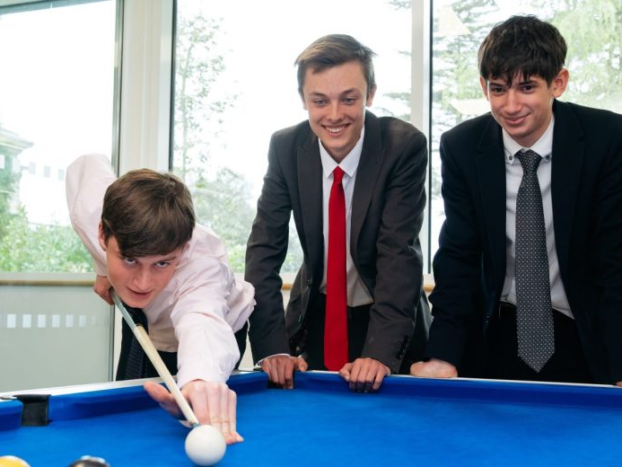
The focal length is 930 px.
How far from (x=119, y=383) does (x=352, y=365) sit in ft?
2.04

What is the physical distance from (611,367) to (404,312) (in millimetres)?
567

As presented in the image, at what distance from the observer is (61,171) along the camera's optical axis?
4.77 metres

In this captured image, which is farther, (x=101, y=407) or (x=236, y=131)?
(x=236, y=131)

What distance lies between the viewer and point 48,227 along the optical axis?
15.3 ft

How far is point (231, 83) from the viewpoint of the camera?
549 cm

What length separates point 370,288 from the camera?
9.82 ft

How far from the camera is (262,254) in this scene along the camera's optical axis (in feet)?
9.82

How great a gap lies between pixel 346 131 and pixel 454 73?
2.23 m

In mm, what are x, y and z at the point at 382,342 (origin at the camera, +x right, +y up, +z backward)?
(198, -305, -2643)

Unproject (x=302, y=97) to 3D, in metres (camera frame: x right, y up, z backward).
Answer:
(-0.03, 0.44, -3.01)

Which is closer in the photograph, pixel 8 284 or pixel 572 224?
pixel 572 224

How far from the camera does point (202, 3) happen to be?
18.5ft

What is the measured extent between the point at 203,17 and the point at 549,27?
3.19 metres

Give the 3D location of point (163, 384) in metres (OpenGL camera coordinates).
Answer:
(-0.31, -0.31, -1.92)

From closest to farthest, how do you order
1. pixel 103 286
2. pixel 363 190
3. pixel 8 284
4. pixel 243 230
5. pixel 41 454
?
pixel 41 454 → pixel 103 286 → pixel 363 190 → pixel 8 284 → pixel 243 230

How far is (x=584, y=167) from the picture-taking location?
106 inches

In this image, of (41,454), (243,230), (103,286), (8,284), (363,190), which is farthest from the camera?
(243,230)

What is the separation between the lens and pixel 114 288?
2.34 metres

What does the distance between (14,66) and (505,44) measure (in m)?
2.55

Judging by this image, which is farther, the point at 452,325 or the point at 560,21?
the point at 560,21

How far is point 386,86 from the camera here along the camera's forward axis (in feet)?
16.7

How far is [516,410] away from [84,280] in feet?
11.1
